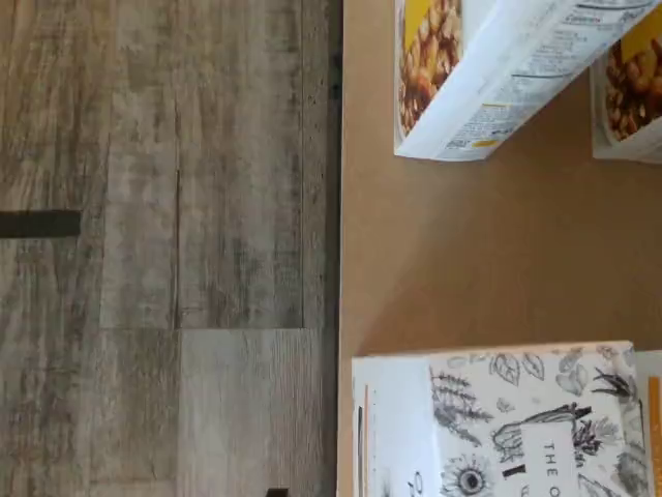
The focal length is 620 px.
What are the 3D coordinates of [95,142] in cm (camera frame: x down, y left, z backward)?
(-8.1, 16.9, -43.4)

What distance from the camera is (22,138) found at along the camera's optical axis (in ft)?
1.41

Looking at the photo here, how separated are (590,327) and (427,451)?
9.00 inches

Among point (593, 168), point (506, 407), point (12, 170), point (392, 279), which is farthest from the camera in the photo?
point (12, 170)

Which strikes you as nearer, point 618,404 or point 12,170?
point 618,404

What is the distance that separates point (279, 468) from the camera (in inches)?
16.28

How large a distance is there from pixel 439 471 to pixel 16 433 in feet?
1.06

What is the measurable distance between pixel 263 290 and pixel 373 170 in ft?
0.39

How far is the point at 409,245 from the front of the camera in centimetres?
37.2

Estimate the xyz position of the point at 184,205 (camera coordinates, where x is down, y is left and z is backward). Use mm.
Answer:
(-38, 108, -434)

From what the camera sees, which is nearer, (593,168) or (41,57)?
(593,168)

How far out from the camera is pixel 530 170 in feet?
1.27

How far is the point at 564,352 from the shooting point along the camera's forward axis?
185 mm

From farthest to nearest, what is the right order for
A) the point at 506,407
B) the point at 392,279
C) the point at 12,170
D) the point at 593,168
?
the point at 12,170
the point at 593,168
the point at 392,279
the point at 506,407

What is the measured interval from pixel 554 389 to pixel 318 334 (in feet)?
0.86

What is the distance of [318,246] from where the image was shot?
0.44m

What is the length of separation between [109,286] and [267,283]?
4.12 inches

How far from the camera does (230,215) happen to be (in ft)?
1.43

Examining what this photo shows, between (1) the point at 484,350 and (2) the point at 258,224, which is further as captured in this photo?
(2) the point at 258,224

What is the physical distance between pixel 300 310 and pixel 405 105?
0.16 meters

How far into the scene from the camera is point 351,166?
1.236 feet

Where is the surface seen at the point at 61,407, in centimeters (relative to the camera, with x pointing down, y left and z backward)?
(9.4, 17.8, -40.3)

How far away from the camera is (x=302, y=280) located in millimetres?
436
